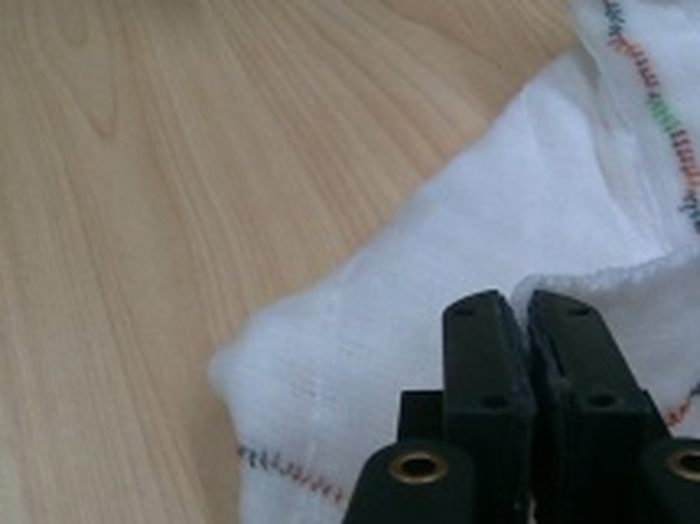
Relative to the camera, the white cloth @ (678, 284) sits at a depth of 13.9 cm.
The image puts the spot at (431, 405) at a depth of 8.9 cm.
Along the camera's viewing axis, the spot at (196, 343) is 19.0 cm out.
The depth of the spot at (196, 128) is 23.9 cm.
